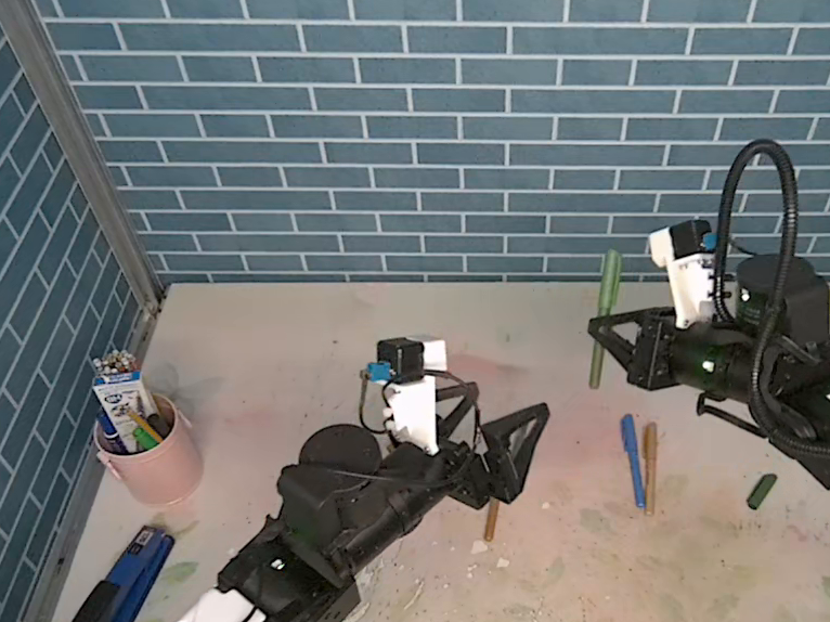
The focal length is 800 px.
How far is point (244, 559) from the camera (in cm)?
57.5
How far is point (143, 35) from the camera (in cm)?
94.9
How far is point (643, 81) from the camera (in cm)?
100.0
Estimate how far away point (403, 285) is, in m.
1.255
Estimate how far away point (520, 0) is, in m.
0.918
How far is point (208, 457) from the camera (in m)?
1.045
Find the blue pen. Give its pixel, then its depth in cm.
(627, 428), 106.8 cm
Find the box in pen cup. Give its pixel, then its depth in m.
(126, 405), 0.894 m
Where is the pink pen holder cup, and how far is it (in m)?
(167, 474), 0.951 m
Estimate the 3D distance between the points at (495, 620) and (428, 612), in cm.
7.7
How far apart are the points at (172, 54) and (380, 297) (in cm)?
44.7
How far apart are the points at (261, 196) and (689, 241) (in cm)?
68.4
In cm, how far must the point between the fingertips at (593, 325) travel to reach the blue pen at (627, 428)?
33.1
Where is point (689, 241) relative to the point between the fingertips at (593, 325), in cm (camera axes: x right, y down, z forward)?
7.2, -6.8, -8.9
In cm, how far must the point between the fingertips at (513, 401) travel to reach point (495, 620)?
32.0
